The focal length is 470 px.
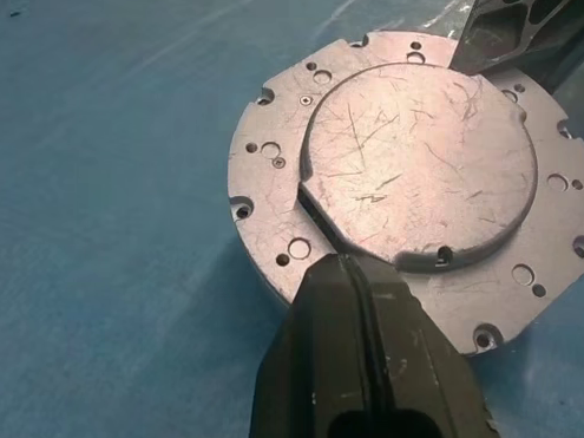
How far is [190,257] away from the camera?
0.499 ft

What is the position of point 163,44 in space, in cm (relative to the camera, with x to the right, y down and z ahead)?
(-6.9, -9.4, 25.0)

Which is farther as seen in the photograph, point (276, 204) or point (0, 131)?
point (0, 131)

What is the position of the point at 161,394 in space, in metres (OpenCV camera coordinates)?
(-0.035, 0.047, 0.121)

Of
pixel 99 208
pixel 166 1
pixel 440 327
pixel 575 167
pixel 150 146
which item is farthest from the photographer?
pixel 166 1

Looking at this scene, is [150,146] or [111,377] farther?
[150,146]

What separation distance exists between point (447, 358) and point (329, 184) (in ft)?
0.180

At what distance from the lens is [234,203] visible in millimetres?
115

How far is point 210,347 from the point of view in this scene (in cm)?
13.1

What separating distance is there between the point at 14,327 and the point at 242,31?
0.193m

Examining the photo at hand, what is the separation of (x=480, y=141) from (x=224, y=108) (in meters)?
0.125

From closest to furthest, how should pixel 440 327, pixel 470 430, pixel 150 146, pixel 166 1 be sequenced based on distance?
pixel 470 430
pixel 440 327
pixel 150 146
pixel 166 1

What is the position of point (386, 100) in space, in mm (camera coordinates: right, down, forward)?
(25, -31, 122)

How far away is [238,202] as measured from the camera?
0.116 metres

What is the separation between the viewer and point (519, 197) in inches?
4.35

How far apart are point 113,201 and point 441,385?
14.1 centimetres

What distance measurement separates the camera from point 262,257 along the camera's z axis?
0.107 meters

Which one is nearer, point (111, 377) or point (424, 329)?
point (424, 329)

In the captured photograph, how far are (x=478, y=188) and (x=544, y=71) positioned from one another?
0.206 feet

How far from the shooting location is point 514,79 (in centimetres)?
13.3

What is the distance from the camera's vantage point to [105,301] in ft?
0.463

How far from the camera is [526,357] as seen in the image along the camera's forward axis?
0.415 ft
